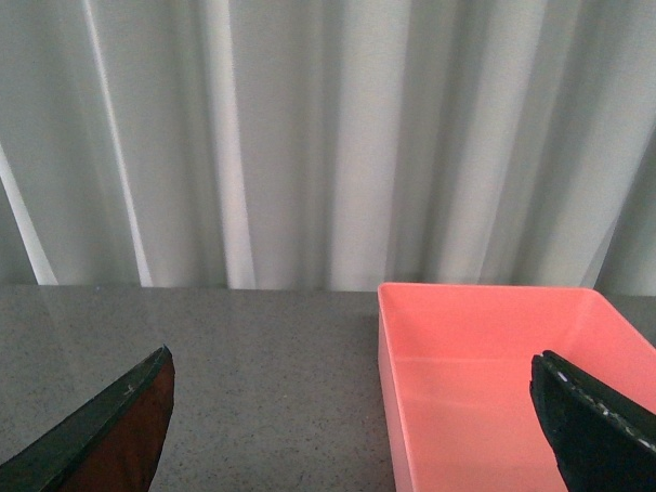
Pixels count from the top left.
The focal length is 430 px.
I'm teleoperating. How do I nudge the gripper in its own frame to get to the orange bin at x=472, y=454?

Right by 5.6 inches; down by 11.1 inches; forward by 7.1 inches.

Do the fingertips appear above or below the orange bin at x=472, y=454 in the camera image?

Above.

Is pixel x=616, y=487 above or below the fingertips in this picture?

Below.

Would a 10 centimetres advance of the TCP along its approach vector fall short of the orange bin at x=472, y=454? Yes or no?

Yes.

